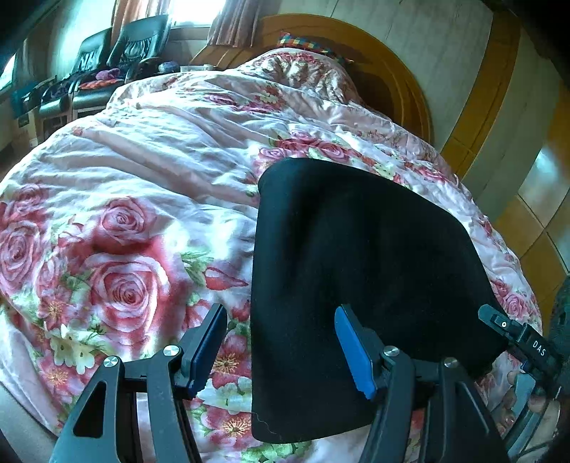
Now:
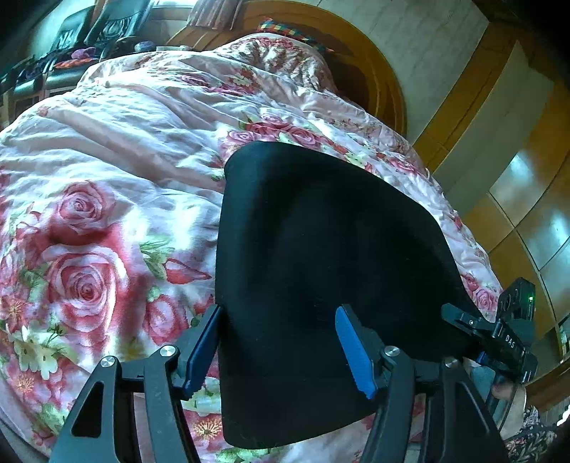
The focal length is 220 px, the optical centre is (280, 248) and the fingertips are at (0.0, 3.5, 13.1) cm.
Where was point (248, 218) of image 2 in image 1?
[278, 230]
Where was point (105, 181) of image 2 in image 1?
[146, 197]
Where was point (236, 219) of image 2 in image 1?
[267, 230]
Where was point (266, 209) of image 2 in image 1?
[298, 221]
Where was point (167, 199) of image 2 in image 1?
[206, 214]
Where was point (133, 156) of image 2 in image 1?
[170, 174]
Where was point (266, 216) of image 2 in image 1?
[299, 227]
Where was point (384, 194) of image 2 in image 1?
[410, 203]
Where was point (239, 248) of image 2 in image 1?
[270, 257]
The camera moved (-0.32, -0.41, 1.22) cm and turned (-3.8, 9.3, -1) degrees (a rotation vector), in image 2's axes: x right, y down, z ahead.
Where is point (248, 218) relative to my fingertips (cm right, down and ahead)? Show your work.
Same point in image 1: (278, 230)
Lens distortion: small
With the camera's turn undone = (278, 230) rotated by (3.8, -9.3, 1) degrees = (242, 214)
Parallax in x = 242 - 248 = -6 px, too small to triangulate
Depth ≈ 14.3 cm
Right of the camera = (x - centre x) * depth / focal length = (248 - 280) * 14.3 / 220 = -2.1 cm
Down from the camera = (y - centre y) * depth / focal length = (218 - 248) * 14.3 / 220 = -1.9 cm
From the fingertips = (right, down, depth) - fingertips = (-2.1, -1.9, 14.3) - (0.0, 3.5, 13.1) = (-2.1, -5.4, 1.2) cm
Between the fingers? no
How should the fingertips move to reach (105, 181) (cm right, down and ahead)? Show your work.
Same point in image 1: (146, 197)
Lens distortion: too large to triangulate
Depth ≈ 13.8 cm
Right of the camera ≈ -15.1 cm
Down from the camera ≈ -5.8 cm
From the fingertips = (right, down, depth) - fingertips = (-15.1, -5.8, 13.8) - (0.0, 3.5, 13.1) = (-15.1, -9.3, 0.7) cm
Between the fingers? no
